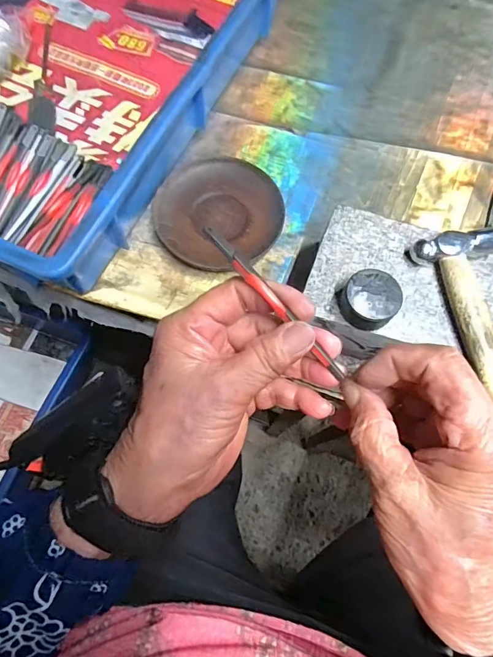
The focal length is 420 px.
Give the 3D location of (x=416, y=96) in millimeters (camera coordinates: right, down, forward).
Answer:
(179, -244, 440)

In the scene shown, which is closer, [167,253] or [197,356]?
[197,356]

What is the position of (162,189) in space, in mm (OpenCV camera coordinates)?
(-76, -125, 378)

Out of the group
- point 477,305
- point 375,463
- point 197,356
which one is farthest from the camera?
point 477,305

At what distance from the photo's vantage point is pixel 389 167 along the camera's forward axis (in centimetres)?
41.2

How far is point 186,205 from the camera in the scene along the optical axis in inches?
14.92

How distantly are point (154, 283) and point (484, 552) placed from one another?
297 mm

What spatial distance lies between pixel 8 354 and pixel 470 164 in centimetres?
58.9

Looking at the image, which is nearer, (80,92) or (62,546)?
(62,546)

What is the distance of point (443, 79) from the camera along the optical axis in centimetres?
44.7

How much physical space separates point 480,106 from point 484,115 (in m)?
0.012

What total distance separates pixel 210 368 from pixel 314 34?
45.6 centimetres

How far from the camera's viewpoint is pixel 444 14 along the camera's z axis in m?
0.481

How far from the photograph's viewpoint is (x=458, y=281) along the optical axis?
11.27 inches

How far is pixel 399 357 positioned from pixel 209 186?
271 millimetres

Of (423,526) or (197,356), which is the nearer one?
(423,526)

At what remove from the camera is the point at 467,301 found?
11.06 inches

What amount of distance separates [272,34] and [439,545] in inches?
20.46

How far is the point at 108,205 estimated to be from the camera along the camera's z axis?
0.996ft

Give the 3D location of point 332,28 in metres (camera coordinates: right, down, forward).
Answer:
(0.098, -0.340, 0.475)

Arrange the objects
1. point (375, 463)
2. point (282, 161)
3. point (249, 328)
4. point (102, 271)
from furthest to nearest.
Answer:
point (282, 161), point (102, 271), point (249, 328), point (375, 463)

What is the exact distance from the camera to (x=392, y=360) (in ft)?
0.610

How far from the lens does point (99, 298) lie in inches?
14.08
